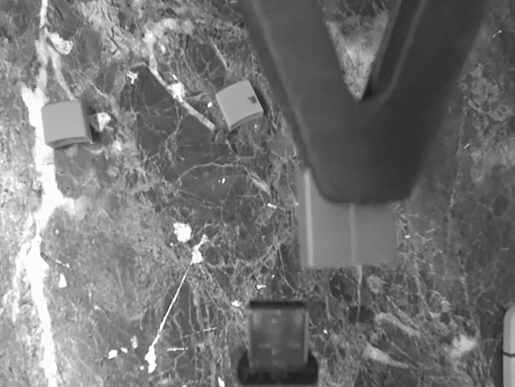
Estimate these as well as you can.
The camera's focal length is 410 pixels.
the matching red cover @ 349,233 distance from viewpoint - 69 mm
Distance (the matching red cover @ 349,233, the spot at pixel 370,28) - 176 mm
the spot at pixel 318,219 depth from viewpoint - 69 mm
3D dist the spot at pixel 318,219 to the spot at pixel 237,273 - 131 mm
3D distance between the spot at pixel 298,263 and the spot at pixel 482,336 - 100 mm
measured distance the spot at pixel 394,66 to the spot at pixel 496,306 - 185 mm
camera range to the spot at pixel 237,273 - 195 mm
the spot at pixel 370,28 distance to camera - 215 mm
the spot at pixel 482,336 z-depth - 196 mm
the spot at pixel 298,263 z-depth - 197 mm
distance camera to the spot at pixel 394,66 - 61 mm
